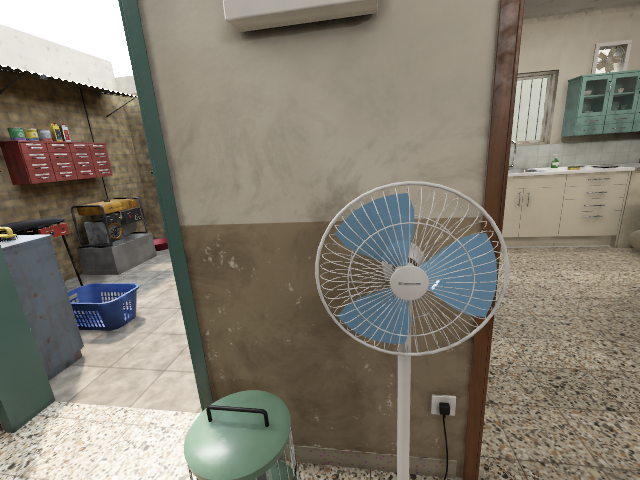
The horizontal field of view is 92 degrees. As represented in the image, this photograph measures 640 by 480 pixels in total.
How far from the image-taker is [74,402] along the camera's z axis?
5.746 feet

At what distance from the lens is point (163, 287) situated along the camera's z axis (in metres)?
3.301

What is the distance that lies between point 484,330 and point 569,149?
13.483 feet

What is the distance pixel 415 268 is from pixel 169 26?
998mm

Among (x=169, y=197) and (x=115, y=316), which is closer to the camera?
(x=169, y=197)

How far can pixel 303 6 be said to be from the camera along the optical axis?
78.0 centimetres

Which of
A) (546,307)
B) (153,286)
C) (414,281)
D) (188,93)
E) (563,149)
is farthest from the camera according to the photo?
(563,149)

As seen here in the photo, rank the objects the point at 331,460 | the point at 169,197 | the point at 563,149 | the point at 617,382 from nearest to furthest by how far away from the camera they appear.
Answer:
the point at 169,197 < the point at 331,460 < the point at 617,382 < the point at 563,149

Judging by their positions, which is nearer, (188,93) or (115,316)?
(188,93)

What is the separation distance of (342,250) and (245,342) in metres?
0.542

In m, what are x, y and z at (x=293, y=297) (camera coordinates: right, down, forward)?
(-0.096, 0.208, 1.116)

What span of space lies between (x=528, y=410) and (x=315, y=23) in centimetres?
187.8

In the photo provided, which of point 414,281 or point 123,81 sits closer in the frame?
point 414,281

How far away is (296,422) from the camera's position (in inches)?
50.16

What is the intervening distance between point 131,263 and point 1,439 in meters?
2.670

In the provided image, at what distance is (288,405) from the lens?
125.6cm

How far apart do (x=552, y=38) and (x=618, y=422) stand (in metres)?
4.091

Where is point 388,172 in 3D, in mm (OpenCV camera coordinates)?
(210, -207, 946)

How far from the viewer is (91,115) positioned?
4.078m

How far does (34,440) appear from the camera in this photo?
152.0 centimetres

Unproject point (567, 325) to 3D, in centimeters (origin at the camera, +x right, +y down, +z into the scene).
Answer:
(173.2, 59.8, 216.4)

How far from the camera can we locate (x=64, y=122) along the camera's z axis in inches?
146.33

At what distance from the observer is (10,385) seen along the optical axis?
1558 mm
